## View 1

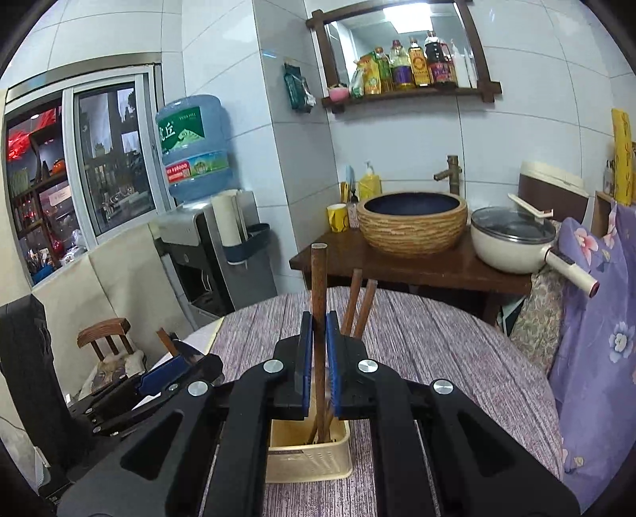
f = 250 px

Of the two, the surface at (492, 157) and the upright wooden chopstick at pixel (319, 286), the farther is the surface at (492, 157).
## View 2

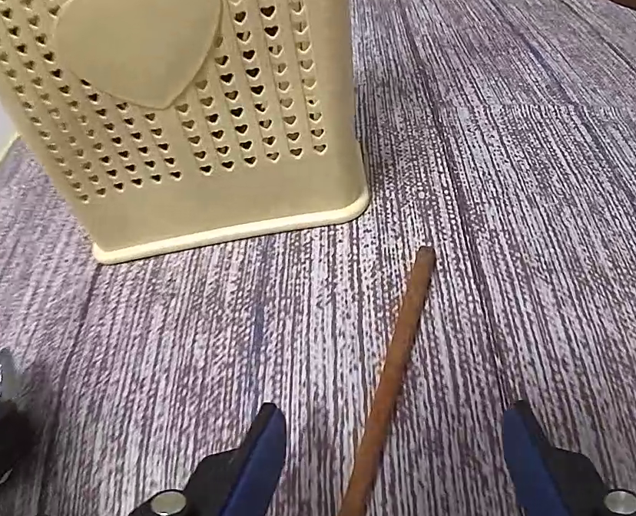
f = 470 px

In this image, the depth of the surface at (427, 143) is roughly 22.8 cm.
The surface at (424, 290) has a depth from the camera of 16.7 cm.
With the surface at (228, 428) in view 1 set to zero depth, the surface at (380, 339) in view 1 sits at 39.5 cm.
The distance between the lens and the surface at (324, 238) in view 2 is 19.6 cm.
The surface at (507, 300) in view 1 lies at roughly 54.3 cm from the camera.
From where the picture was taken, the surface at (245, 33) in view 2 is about 13.8 cm away.
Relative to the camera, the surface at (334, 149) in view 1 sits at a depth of 107.7 cm.
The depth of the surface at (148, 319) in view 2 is 18.4 cm.
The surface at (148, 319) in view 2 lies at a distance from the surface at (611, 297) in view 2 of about 18.2 cm.
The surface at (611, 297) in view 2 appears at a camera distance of 15.3 cm.
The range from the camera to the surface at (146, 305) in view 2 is 18.9 cm.
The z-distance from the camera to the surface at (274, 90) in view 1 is 70.9 cm.
